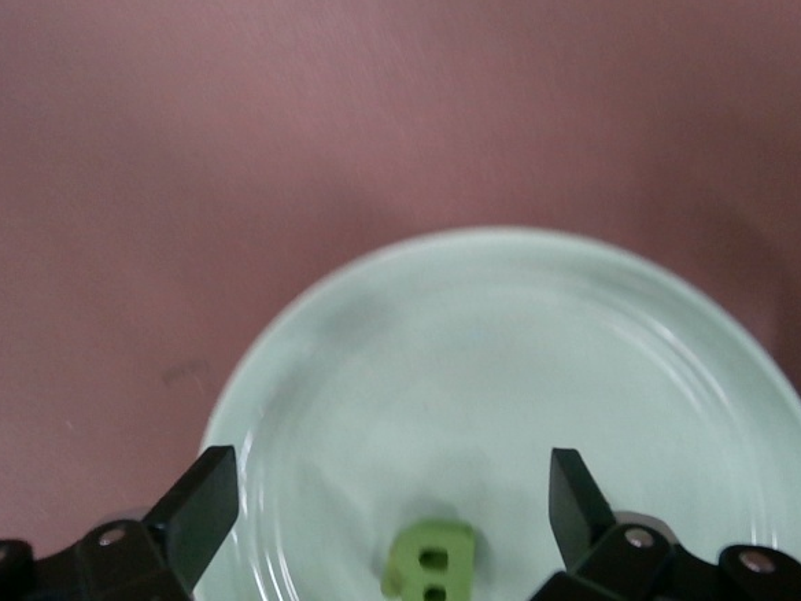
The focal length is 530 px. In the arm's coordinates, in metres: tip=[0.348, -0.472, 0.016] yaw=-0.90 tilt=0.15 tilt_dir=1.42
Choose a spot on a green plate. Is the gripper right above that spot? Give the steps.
Green plate: at (414, 389)
Where the gripper would land: (404, 455)
Error right in the picture ≈ 0.004 m
Error up in the picture ≈ 0.023 m
Picture right, in the arm's axes = (cos(yaw), sin(yaw)) = (cos(-0.90), sin(-0.90)) = (0.622, -0.783)
Picture up, in the arm's axes = (-sin(yaw), cos(yaw)) = (0.783, 0.622)
Move = error right × picture right + error up × picture up = 0.004 × (0.622, -0.783) + 0.023 × (0.783, 0.622) = (0.020, 0.011) m
Goal = tip + move = (0.348, -0.472) + (0.020, 0.011) = (0.368, -0.461) m
Length of the move = √(0.020² + 0.011²) = 0.023 m
Lined up (within 0.02 m)? 0.023 ≥ 0.02, so no
